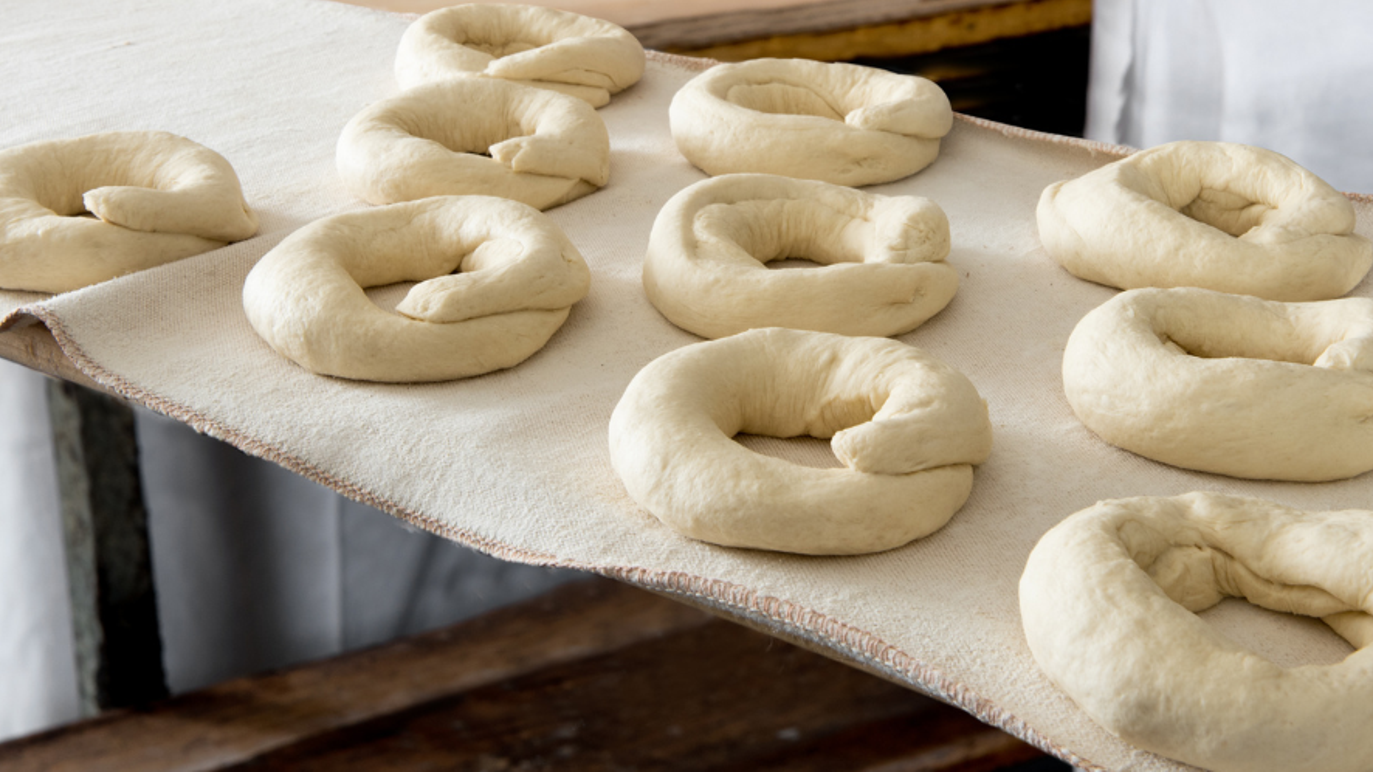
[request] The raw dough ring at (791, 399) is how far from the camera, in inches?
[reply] 30.4 in
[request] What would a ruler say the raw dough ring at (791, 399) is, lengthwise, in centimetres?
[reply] 13.3 cm
